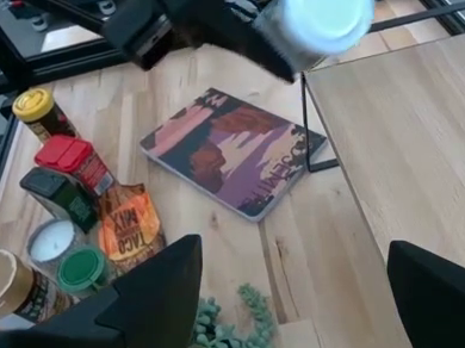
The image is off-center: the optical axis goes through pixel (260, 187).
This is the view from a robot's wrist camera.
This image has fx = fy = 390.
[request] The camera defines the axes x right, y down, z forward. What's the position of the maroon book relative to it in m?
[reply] (-0.047, -0.058, 0.528)
